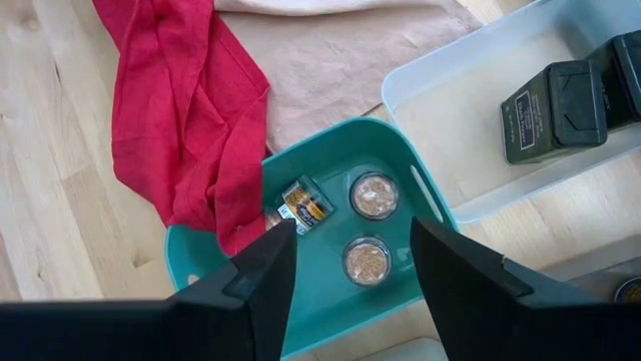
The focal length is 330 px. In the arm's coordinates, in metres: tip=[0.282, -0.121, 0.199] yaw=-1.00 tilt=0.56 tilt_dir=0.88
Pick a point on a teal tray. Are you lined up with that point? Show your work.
Teal tray: pixel (200, 263)
Spot straight below the gripper: (368, 236)
Gap right in the image ~ -0.144 m
Gap up in the image ~ -0.023 m
Image right, in the arm's axes = (cos(yaw), sin(yaw)) = (cos(-1.00), sin(-1.00)) = (0.540, -0.841)
Image up, in the arm's axes = (-sin(yaw), cos(yaw)) = (0.841, 0.540)
Move = gap right * image right + gap up * image up = -0.144 * (0.540, -0.841) + (-0.023) * (0.841, 0.540) = (-0.097, 0.109) m
Goal = tip + move = (0.282, -0.121) + (-0.097, 0.109) = (0.185, -0.012) m
Distance to move = sqrt((-0.097)**2 + 0.109**2) = 0.146 m
Lined up (within 0.02 m)? 0.146 >= 0.02, so no
